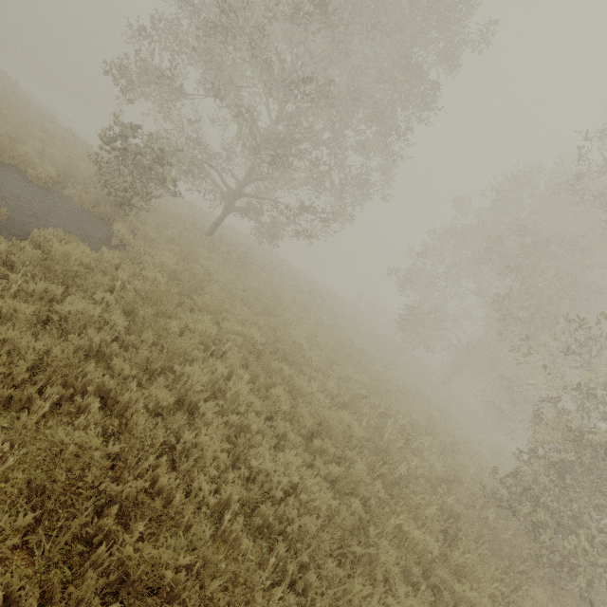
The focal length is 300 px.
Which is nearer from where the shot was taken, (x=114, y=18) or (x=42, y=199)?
(x=42, y=199)

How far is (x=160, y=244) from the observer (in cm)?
998

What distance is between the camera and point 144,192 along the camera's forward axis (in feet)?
33.8

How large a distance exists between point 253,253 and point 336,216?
6.19m

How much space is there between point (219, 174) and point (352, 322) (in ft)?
39.2

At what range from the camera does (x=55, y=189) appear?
9.62 m

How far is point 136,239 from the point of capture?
31.6 feet

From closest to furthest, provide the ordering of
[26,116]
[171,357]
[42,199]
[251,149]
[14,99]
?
[171,357] → [42,199] → [251,149] → [26,116] → [14,99]

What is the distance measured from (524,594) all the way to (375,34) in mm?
15156

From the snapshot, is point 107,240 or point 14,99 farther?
point 14,99

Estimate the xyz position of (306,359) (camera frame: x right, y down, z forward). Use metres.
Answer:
(0.10, 1.73, 9.32)

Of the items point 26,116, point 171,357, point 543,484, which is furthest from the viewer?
point 26,116

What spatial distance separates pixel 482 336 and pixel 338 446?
56.6ft

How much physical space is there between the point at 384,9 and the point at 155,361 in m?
13.2

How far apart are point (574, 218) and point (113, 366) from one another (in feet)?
69.1

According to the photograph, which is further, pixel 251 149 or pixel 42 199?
pixel 251 149

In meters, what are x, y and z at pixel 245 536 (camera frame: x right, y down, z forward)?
(-0.66, 2.63, 3.42)

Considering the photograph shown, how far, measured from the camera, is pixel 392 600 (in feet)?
11.3

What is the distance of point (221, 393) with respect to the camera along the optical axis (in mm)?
5754

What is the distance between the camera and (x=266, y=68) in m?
9.24

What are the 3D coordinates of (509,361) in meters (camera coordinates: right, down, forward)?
(11.62, 3.29, 17.09)
